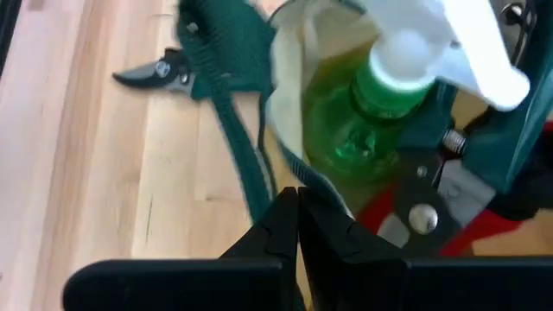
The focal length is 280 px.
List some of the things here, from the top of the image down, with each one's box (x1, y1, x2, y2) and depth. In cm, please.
black pruning shears: [358, 0, 553, 256], 11.8 cm
black pruning shears: [113, 48, 257, 101], 24.7 cm

